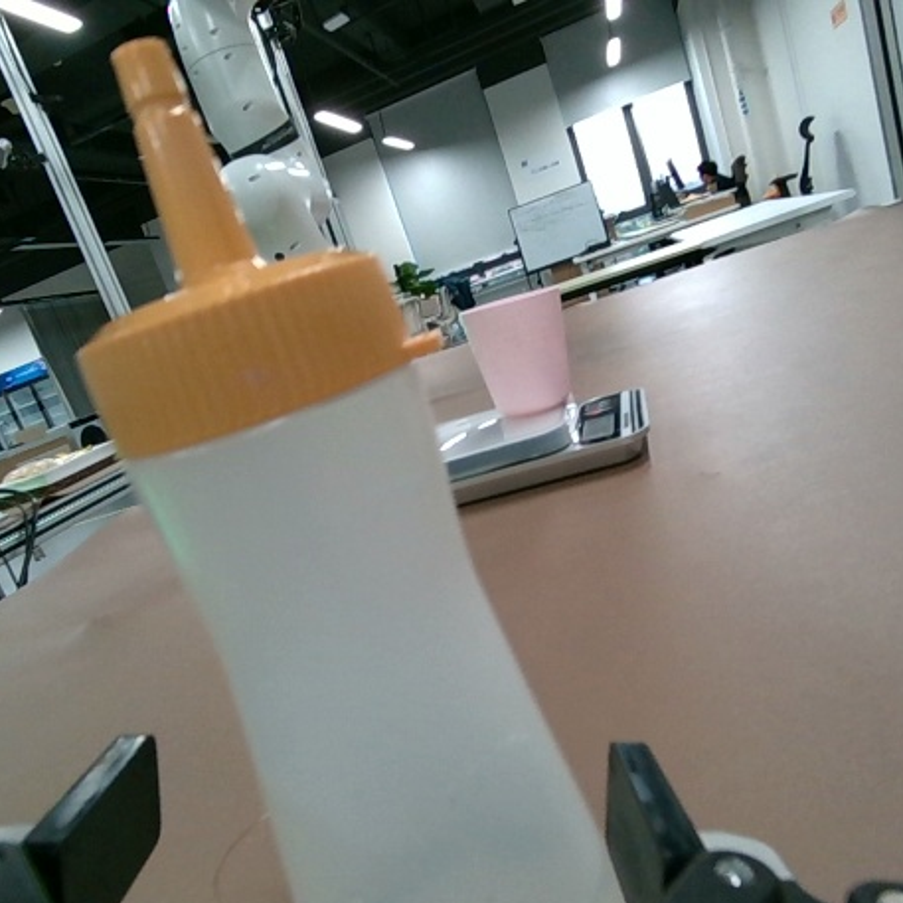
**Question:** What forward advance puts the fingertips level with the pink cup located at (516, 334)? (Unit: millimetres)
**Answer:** 389 mm

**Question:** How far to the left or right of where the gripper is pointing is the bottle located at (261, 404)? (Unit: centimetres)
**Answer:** left: 1.4 cm

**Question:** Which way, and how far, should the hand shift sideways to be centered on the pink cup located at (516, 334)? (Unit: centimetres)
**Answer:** right: 6.8 cm

